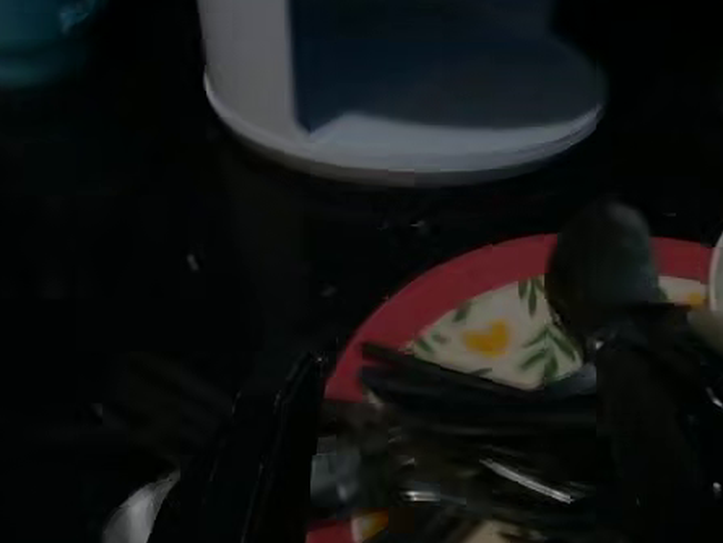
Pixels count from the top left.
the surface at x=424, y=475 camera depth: 16.9 cm
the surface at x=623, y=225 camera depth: 24.5 cm
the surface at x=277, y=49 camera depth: 29.7 cm
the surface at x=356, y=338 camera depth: 22.0 cm
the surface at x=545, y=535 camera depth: 15.5 cm
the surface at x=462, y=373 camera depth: 19.7 cm
